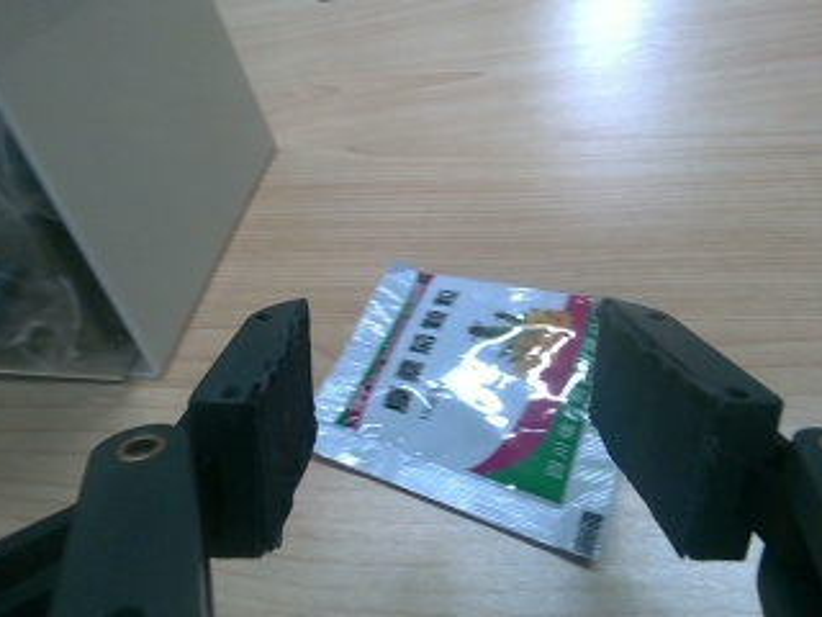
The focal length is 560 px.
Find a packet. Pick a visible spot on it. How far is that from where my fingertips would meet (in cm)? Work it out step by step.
Where the fingertips would meet: pixel (449, 340), depth ~ 11.2 cm
Packet: pixel (453, 399), depth ~ 15.6 cm
Ahead = object depth - fingertip depth = 15.6 - 11.2 = 4.4 cm
Right of the fingertips ~ 0.5 cm
Down from the fingertips ~ 1.9 cm
Total distance = sqrt(ahead**2 + right**2 + down**2) = sqrt(4.4**2 + 0.5**2 + 1.9**2) = 4.8 cm
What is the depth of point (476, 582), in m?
0.134
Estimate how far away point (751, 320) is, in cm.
16.0
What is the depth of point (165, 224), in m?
0.191
